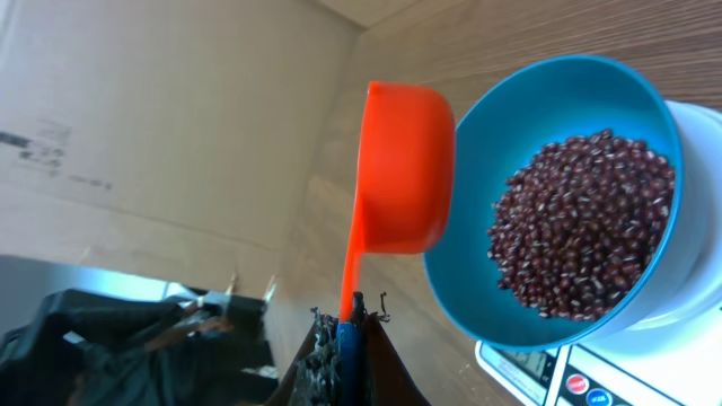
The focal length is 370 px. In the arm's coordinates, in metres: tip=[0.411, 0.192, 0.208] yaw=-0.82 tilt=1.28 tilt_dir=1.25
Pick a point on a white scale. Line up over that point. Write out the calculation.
White scale: pixel (650, 365)
Going straight down, the gripper lands at: (697, 387)
Offset right in the picture ≈ -0.017 m
Offset up in the picture ≈ 0.011 m
Picture right, in the arm's axes = (cos(yaw), sin(yaw)) = (cos(-0.82), sin(-0.82)) = (0.682, -0.731)
Picture up, in the arm's axes = (-sin(yaw), cos(yaw)) = (0.731, 0.682)
Move = offset right * picture right + offset up * picture up = -0.017 * (0.682, -0.731) + 0.011 * (0.731, 0.682) = (-0.004, 0.020) m
Target = tip + move = (0.411, 0.192) + (-0.004, 0.020) = (0.407, 0.212) m
Length of the move = sqrt((-0.004)^2 + 0.020^2) = 0.02040 m
Lined up to begin with (within 0.02 m)? 0.02040 >= 0.02, so no
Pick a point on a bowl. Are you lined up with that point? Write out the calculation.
Bowl: pixel (578, 95)
Going straight down, the gripper lands at: (697, 387)
Offset right in the picture ≈ 0.024 m (as if seen from straight overhead; perspective puts the point's pixel left of the landing spot)
Offset up in the picture ≈ 0.158 m
Picture right, in the arm's axes = (cos(yaw), sin(yaw)) = (cos(-0.82), sin(-0.82)) = (0.682, -0.731)
Picture up, in the arm's axes = (-sin(yaw), cos(yaw)) = (0.731, 0.682)
Move = offset right * picture right + offset up * picture up = 0.024 * (0.682, -0.731) + 0.158 * (0.731, 0.682) = (0.132, 0.090) m
Target = tip + move = (0.411, 0.192) + (0.132, 0.090) = (0.543, 0.282) m
Length of the move = sqrt(0.132^2 + 0.090^2) = 0.160 m
Lined up (within 0.02 m)? 0.160 >= 0.02, so no
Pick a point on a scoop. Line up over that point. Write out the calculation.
Scoop: pixel (404, 178)
Going straight down, the gripper lands at: (697, 387)
Offset right in the picture ≈ 0.015 m (as if seen from straight overhead; perspective puts the point's pixel left of the landing spot)
Offset up in the picture ≈ 0.043 m
Picture right, in the arm's axes = (cos(yaw), sin(yaw)) = (cos(-0.82), sin(-0.82)) = (0.682, -0.731)
Picture up, in the arm's axes = (-sin(yaw), cos(yaw)) = (0.731, 0.682)
Move = offset right * picture right + offset up * picture up = 0.015 * (0.682, -0.731) + 0.043 * (0.731, 0.682) = (0.042, 0.018) m
Target = tip + move = (0.411, 0.192) + (0.042, 0.018) = (0.453, 0.210) m
Length of the move = sqrt(0.042^2 + 0.018^2) = 0.046 m
Lined up to begin with (within 0.02 m)? 0.046 >= 0.02, so no
